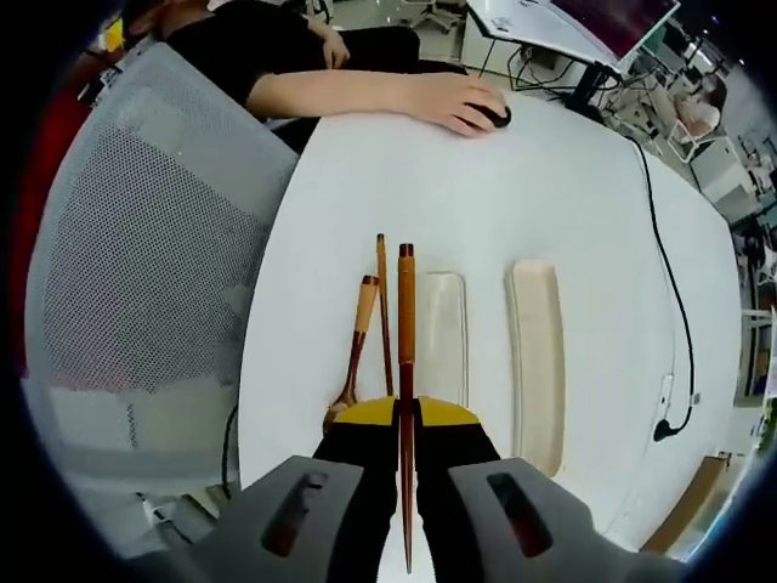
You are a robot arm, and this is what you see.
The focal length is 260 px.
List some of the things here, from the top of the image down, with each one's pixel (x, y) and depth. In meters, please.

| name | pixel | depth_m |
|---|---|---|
| black computer mouse | [499, 122] | 0.278 |
| beige rectangular tray | [532, 287] | 0.246 |
| wooden spoon | [368, 288] | 0.246 |

